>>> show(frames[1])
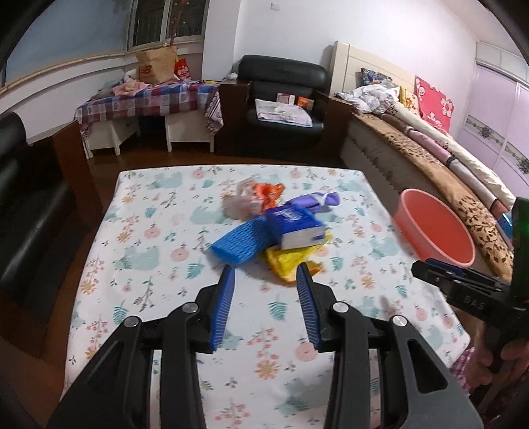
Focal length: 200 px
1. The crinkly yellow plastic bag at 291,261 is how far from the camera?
22.0 cm
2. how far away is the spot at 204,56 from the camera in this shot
134.3 cm
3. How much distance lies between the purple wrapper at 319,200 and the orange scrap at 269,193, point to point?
8.1 cm
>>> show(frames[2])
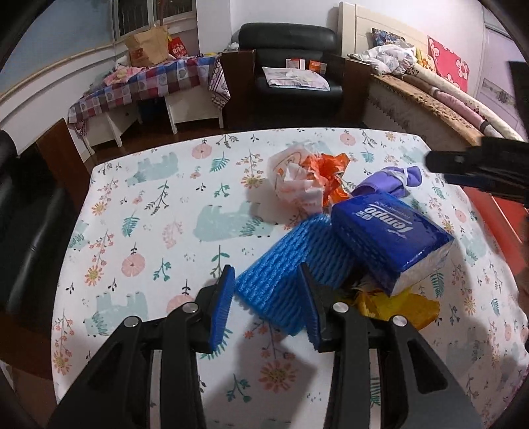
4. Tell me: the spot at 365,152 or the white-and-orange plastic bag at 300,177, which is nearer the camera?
The white-and-orange plastic bag at 300,177
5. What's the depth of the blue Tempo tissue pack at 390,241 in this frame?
9.0 cm
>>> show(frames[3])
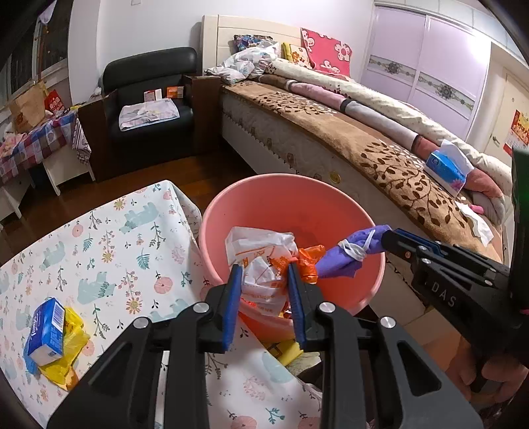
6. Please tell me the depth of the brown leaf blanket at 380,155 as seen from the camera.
47.7 cm
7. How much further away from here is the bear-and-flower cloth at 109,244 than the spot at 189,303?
3.1 cm
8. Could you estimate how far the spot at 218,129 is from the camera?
122.9 cm
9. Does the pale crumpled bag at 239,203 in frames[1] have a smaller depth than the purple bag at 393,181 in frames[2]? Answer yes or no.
No
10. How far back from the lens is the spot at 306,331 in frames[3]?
6.5 cm
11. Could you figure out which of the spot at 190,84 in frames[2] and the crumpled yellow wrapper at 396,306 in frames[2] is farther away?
The spot at 190,84 in frames[2]
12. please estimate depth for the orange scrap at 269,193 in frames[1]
28.1 cm
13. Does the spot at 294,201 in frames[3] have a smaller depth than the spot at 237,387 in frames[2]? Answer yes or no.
No
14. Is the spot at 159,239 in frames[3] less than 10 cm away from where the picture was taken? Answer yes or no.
No
